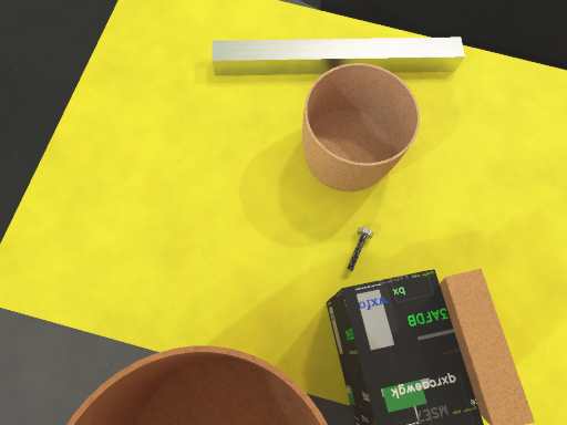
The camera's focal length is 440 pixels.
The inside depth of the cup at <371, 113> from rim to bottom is 64 mm.
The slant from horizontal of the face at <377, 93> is 87 deg.
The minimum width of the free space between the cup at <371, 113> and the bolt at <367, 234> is 35 mm.
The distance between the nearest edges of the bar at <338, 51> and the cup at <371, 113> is 43 mm.
